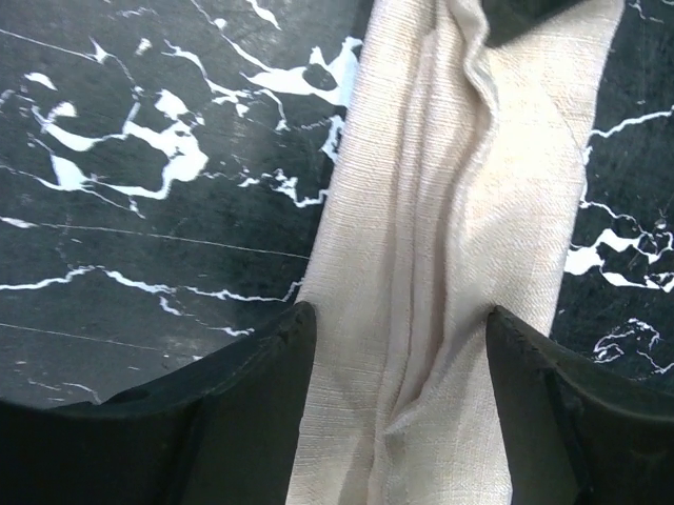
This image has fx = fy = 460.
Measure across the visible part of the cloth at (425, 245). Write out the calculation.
Real size ≈ 8.0 cm
Opposite edges: (322, 222), (561, 276)
Size in pixels = √((561 − 322)² + (276 − 222)²) = 245 px
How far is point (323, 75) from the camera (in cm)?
13.1
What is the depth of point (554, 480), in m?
0.081
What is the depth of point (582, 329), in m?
0.183
